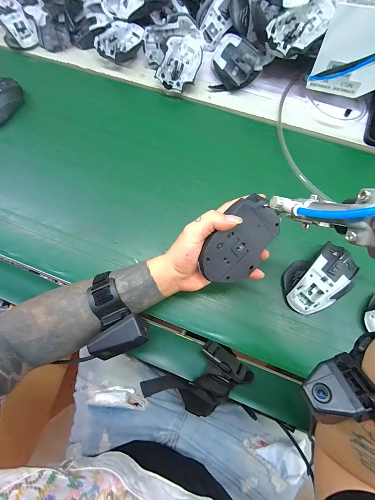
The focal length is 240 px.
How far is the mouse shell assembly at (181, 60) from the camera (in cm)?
46.7
